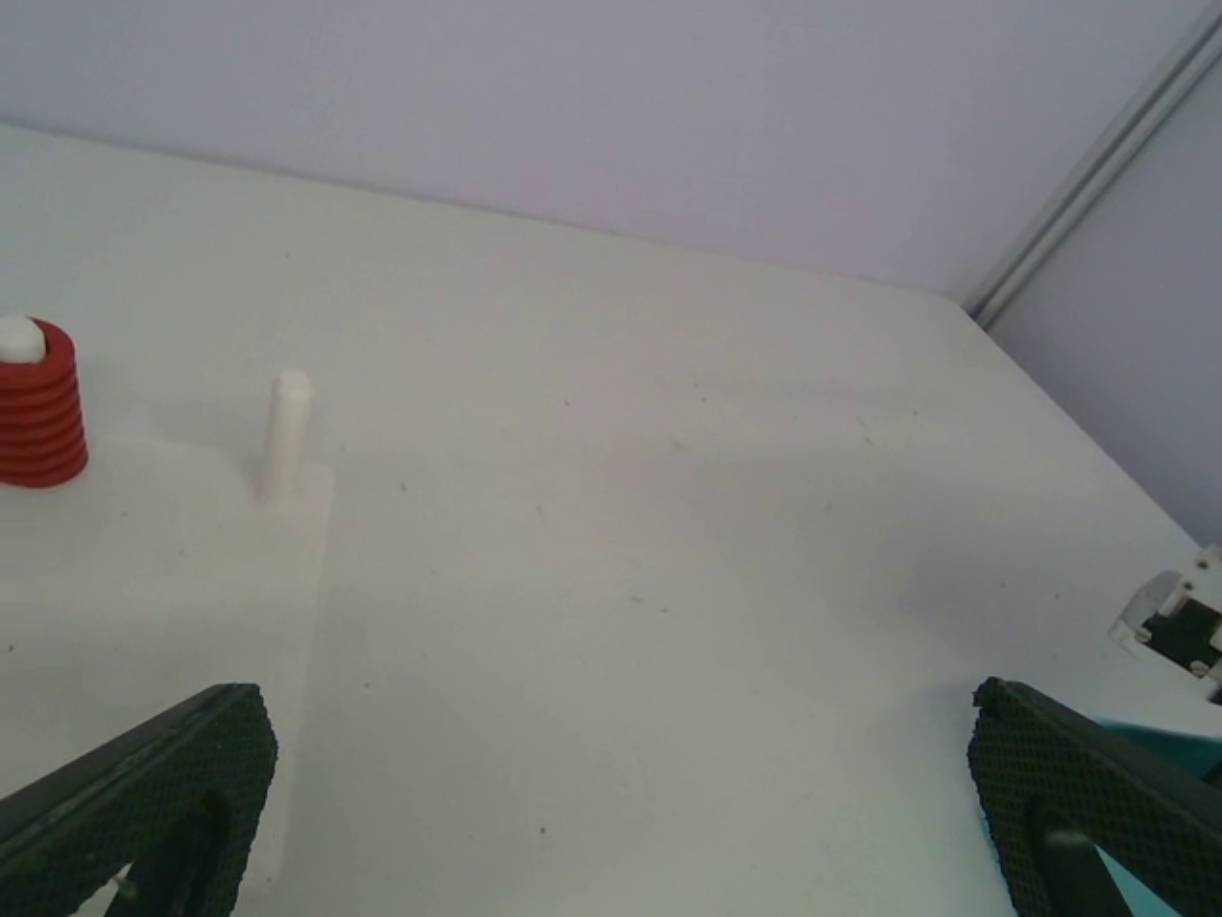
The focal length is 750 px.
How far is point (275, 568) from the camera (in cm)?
27.4
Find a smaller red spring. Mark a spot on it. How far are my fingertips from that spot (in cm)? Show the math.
Where the fingertips would meet: pixel (614, 735), depth ≈ 9.5 cm
Smaller red spring: pixel (44, 453), depth ≈ 24.7 cm
Forward = object depth - fingertip depth = 24.7 - 9.5 = 15.2 cm
Right of the fingertips ≈ -18.8 cm
Down from the fingertips ≈ -3.9 cm
Distance = √(forward² + right² + down²) = √(15.2² + (-18.8)² + (-3.9)²) = 24.5 cm
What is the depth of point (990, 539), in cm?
48.7
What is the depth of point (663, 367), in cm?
48.4
